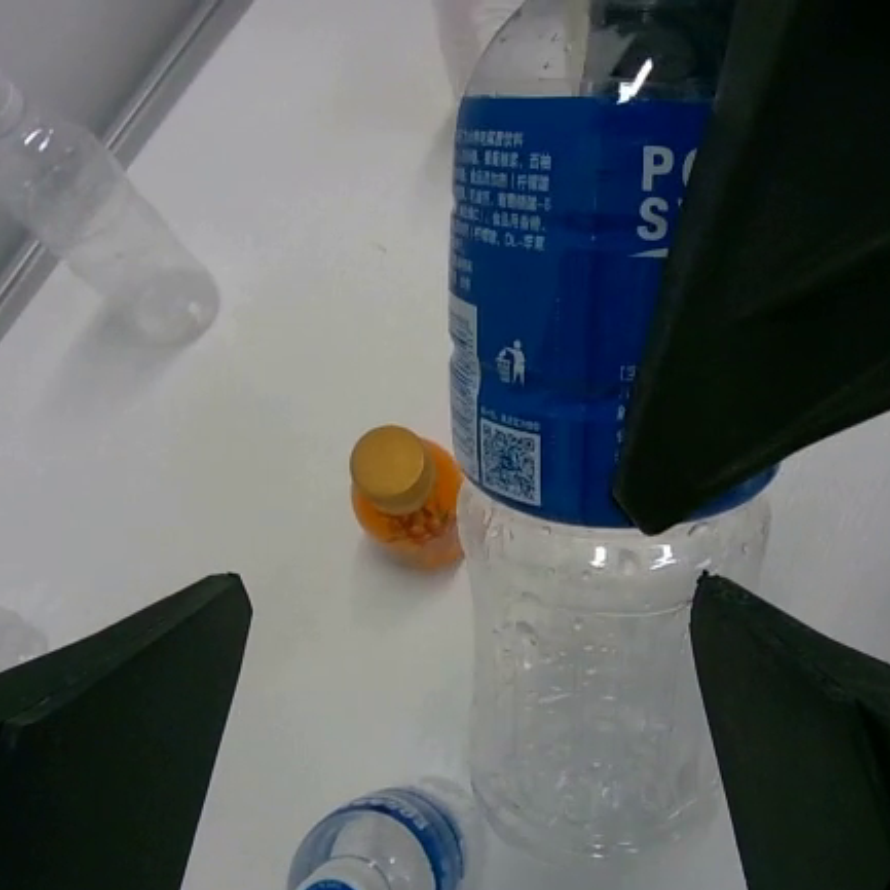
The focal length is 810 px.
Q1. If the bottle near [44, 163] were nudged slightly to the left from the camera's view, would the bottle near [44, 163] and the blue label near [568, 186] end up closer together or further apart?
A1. further apart

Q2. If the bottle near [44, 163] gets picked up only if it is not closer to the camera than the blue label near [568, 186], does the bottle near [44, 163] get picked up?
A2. yes

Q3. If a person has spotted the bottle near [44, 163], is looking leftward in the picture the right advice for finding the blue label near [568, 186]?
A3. no

